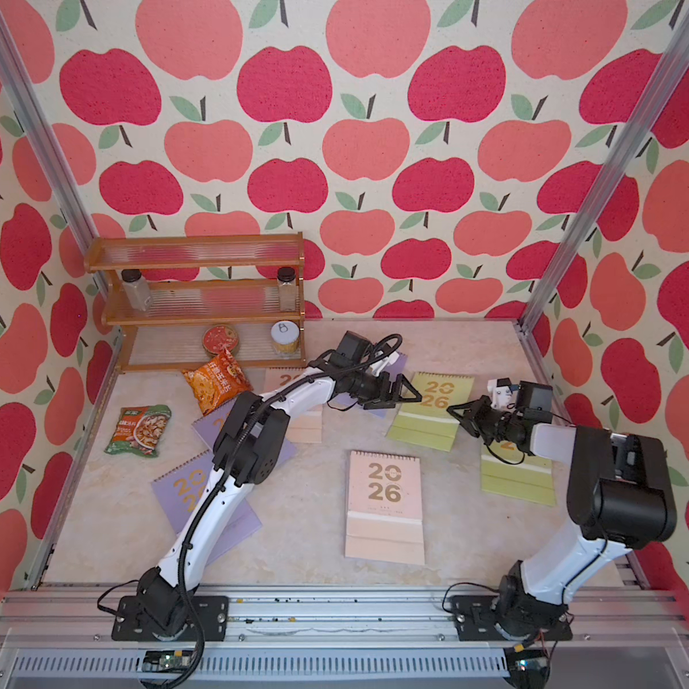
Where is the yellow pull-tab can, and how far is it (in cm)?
(284, 333), 111.7 cm
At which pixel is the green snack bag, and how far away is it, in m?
(141, 429), 0.980 m
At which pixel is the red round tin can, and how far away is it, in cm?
(217, 337), 113.5 cm
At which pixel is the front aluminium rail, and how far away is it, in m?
(635, 649), 0.757 m
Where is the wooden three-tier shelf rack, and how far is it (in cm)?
(174, 302), 116.9 cm
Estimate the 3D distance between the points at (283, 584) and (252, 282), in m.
0.737
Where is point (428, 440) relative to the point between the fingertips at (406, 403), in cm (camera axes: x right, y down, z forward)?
4.7, 8.4, -0.7
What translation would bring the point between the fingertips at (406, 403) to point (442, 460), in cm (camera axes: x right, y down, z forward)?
7.6, 12.8, -2.3
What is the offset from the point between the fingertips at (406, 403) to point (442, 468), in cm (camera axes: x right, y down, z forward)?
7.1, 14.1, -3.6
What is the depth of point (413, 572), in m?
0.808
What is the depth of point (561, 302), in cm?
111.4
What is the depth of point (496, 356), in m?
1.159
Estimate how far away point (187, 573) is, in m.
0.652
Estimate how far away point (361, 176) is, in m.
0.965
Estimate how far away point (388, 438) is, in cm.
99.0
